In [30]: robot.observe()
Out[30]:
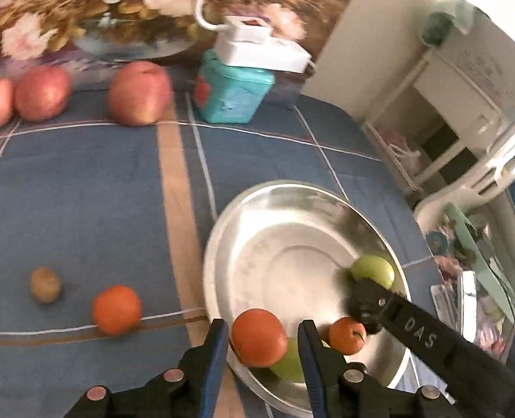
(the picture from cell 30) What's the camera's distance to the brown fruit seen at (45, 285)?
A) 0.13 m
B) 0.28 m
A
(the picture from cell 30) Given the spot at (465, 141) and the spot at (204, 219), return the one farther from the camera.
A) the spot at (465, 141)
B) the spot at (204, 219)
A
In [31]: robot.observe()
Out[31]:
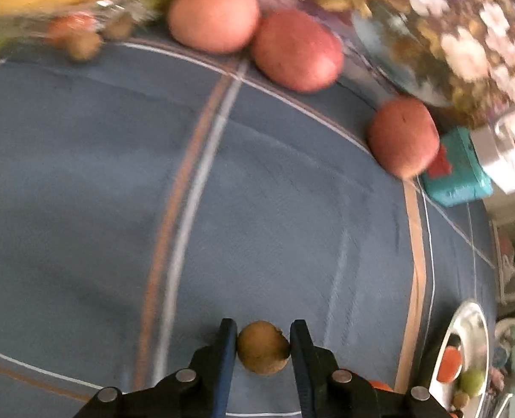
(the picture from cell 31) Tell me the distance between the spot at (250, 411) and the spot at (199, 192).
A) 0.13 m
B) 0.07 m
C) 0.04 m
A
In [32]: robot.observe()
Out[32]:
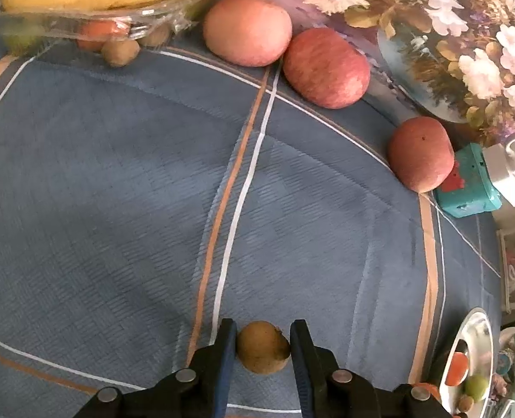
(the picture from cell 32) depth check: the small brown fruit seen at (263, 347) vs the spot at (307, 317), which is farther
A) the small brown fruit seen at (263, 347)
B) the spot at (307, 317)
B
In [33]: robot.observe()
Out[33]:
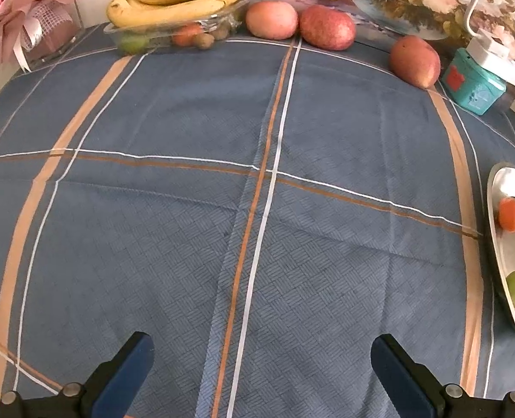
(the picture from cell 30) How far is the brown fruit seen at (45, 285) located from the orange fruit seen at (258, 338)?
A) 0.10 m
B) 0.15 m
B
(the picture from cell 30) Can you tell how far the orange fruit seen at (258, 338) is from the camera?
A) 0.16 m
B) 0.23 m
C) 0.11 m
C
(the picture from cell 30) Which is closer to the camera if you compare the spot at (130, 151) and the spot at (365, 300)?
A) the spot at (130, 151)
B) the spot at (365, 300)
B
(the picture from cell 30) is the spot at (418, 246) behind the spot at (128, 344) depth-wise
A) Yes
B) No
A
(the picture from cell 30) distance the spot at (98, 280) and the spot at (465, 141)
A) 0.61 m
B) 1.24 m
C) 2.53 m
A
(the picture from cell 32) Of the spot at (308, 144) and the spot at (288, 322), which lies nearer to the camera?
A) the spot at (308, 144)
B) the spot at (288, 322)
B
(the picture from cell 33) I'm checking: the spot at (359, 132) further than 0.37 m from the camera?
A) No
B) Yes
A
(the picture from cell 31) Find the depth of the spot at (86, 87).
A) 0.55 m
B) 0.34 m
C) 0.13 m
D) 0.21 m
C
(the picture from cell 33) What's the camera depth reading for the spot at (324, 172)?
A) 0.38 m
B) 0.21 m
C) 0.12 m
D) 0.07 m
B
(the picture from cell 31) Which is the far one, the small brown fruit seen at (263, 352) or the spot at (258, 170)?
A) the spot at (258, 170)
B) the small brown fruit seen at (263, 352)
A
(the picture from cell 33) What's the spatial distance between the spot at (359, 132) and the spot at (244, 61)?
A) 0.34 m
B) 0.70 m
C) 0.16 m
C
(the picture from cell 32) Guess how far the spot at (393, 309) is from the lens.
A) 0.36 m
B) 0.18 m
B
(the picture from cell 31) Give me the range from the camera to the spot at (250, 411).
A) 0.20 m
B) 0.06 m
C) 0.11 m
C
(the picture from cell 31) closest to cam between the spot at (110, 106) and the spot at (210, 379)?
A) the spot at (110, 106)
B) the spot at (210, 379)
B
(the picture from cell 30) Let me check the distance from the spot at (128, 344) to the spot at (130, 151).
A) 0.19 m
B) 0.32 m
A
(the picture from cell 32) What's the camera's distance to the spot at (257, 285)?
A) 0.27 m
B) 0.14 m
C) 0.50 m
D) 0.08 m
B
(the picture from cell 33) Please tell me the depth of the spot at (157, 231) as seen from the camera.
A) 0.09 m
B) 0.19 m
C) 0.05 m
B
